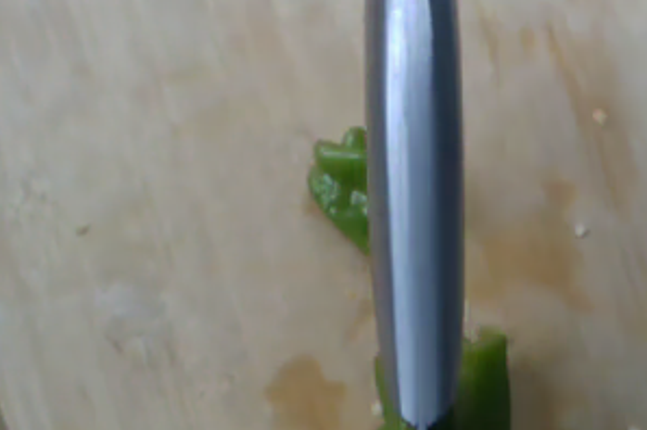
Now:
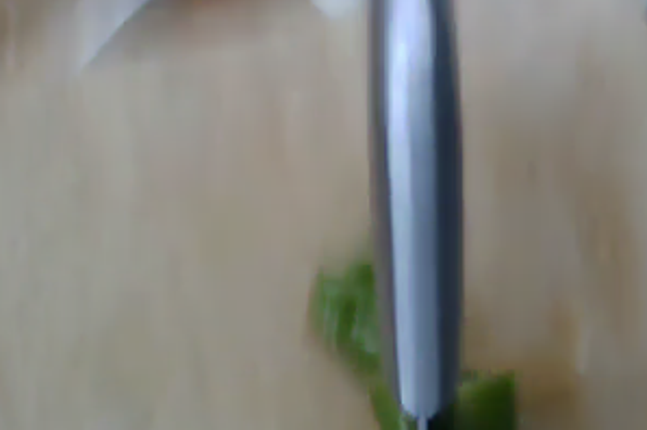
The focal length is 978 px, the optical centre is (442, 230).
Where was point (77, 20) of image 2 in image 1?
out of view
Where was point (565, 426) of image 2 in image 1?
[562, 291]
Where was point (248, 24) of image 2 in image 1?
out of view
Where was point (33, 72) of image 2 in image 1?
out of view
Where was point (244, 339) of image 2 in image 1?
[245, 212]
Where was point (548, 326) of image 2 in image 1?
[543, 194]
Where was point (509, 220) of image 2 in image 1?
[503, 89]
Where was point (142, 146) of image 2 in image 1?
[138, 23]
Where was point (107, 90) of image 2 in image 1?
out of view
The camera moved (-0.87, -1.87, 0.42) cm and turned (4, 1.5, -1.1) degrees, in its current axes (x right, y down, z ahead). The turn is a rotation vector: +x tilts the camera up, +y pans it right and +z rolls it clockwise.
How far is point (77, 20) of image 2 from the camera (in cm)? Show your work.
In image 1: out of view, so can't triangulate
Estimated depth ≈ 31.5 cm
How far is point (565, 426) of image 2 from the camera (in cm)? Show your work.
In image 1: (562, 291)
Lens distortion: small
With the camera's turn undone = (562, 291) rotated by (-4, -1.5, 1.1) degrees = (535, 362)
Disparity in y = 362 − 426 = -64 px
Pixels from centre = 362 − 230 = 132 px
Depth = (focal length × move down − pixels from centre × move ahead) ÷ disparity = (978 × (-1.87) − 132 × 0.42) ÷ (-64) = (-1828.86 − 55.44) ÷ (-64) = -1884.3 ÷ (-64) = 29.4 cm
